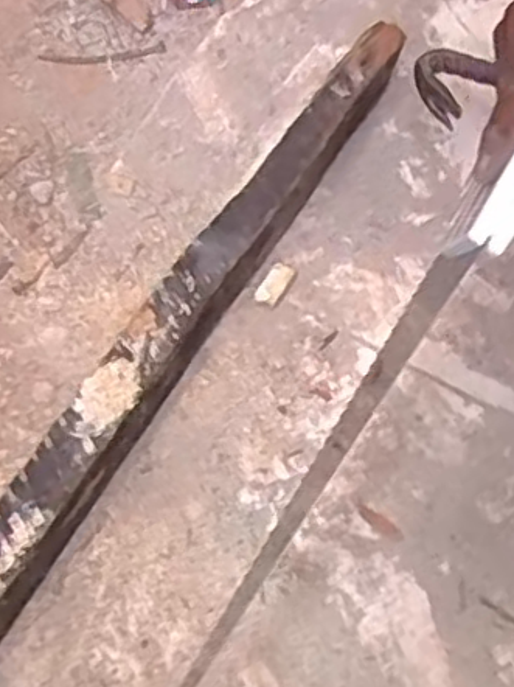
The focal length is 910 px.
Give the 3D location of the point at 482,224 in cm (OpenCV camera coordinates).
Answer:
(10.1, -5.3, 40.2)

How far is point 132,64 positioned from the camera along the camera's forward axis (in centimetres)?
67.1

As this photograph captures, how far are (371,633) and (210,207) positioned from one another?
0.295 m

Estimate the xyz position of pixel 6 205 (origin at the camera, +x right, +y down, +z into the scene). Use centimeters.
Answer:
(-17.7, -9.9, 64.8)

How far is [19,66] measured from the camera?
67.9cm

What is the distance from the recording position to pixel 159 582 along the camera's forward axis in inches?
22.59

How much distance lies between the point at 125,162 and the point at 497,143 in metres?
0.315

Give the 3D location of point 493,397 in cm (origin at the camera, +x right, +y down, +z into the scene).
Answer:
(15.3, 3.4, 58.9)

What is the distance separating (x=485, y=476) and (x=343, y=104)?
253 mm

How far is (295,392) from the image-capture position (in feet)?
1.960

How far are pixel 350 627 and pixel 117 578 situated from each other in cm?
14.5

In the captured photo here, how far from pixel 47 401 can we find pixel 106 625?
144 millimetres

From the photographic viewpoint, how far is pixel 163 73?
66.6 cm

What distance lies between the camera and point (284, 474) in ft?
1.921

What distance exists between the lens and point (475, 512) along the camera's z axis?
0.575 metres

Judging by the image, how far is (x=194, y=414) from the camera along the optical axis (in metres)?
0.593

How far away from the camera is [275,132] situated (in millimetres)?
645

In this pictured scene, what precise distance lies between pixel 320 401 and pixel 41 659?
0.229 m
